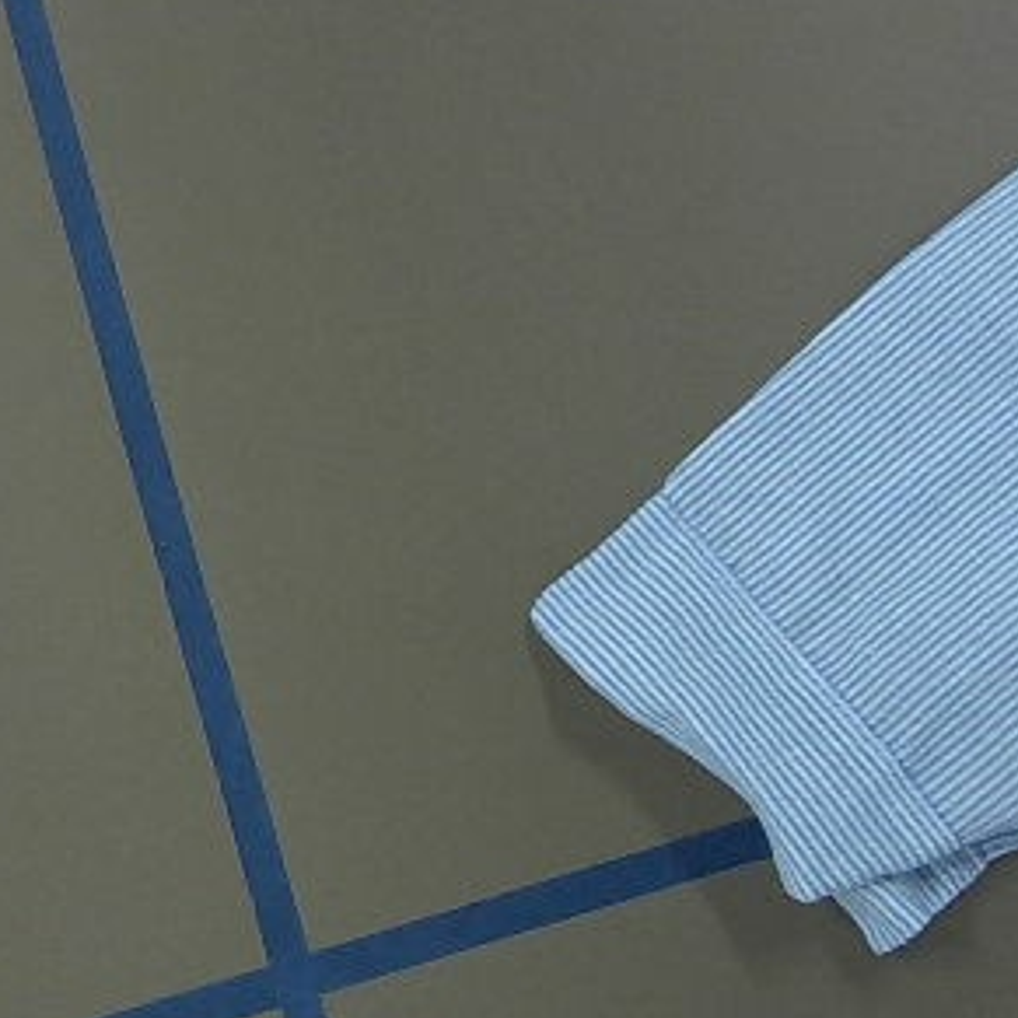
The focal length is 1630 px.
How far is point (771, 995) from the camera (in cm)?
37.9
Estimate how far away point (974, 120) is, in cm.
40.6
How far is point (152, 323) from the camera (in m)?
0.414
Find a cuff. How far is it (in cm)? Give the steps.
Location: (655, 620)
Opposite edges: (593, 554), (922, 922)
Apparent size = sqrt((922 - 593)**2 + (922 - 554)**2) = 494 px
Real size ~ 11.3 cm
Distance = focal length * real size / apparent size = 1630 * 11.3 / 494 = 37.3 cm
